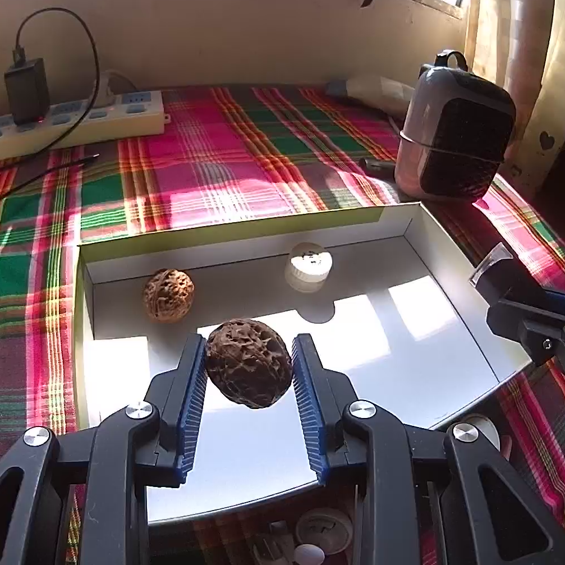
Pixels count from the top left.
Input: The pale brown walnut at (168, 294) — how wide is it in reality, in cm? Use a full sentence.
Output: The real width of the pale brown walnut at (168, 294) is roughly 2.8 centimeters.
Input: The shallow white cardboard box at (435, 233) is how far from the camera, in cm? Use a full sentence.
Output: The distance between the lens and the shallow white cardboard box at (435, 233) is 23.0 centimeters.
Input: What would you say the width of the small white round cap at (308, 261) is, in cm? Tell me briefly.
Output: The small white round cap at (308, 261) measures 2.6 centimeters across.
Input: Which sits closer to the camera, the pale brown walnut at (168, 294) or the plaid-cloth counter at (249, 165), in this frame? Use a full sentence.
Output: For the pale brown walnut at (168, 294) versus the plaid-cloth counter at (249, 165), closer to the camera is the pale brown walnut.
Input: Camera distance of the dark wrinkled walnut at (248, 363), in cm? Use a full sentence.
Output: Along the camera's viewing axis, the dark wrinkled walnut at (248, 363) is 10.2 centimeters out.
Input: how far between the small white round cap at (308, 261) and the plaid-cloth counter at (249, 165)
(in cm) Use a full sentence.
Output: A string stretched from the small white round cap at (308, 261) to the plaid-cloth counter at (249, 165) would measure 14.1 centimeters.
